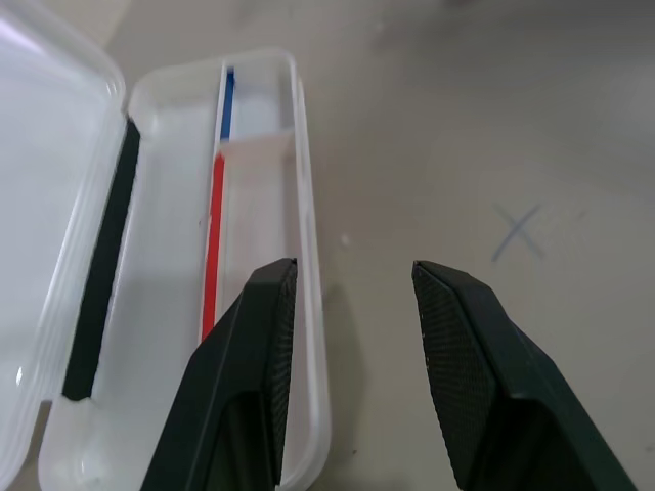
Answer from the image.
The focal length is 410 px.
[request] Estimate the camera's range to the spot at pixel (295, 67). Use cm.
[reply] It's roughly 21.9 centimeters from the lens.
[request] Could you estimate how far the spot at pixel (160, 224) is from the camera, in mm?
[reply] I'd say 184 millimeters.
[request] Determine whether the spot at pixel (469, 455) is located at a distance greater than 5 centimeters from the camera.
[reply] Yes.
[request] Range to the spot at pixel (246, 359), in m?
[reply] I'd estimate 0.064 meters.
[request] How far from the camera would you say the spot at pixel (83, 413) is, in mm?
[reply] 144 millimeters or so.
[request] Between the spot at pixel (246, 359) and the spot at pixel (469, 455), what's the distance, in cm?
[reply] My estimate is 4.2 centimeters.
